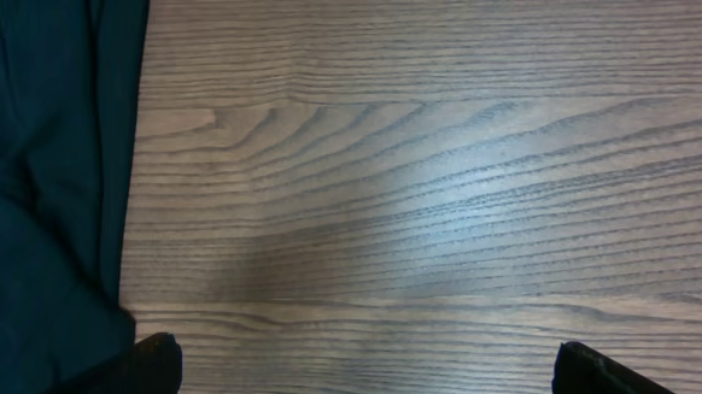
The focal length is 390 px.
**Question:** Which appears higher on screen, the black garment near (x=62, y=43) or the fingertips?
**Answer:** The black garment near (x=62, y=43).

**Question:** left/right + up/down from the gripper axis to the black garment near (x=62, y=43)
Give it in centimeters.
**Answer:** 18.9 centimeters to the left, 6.4 centimeters up.

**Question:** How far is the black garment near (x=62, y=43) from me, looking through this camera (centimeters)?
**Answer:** 23.8 centimeters.

